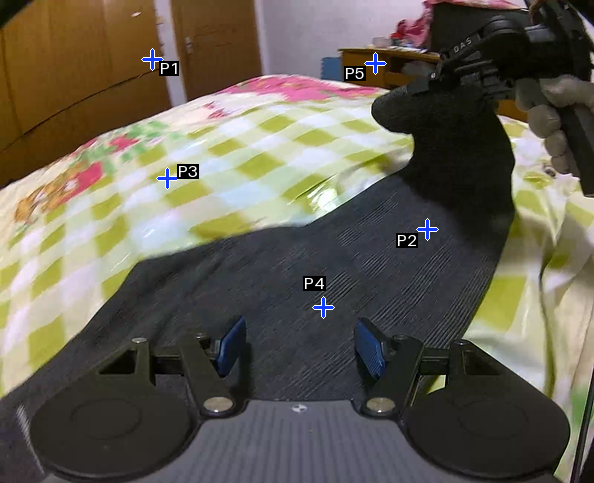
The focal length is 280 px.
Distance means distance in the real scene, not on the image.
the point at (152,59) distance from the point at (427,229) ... 233 cm
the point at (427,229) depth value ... 24 cm
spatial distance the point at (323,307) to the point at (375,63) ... 160 cm
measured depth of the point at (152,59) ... 150 cm
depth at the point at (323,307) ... 19 cm
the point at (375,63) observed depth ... 124 cm
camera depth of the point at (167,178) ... 37 cm
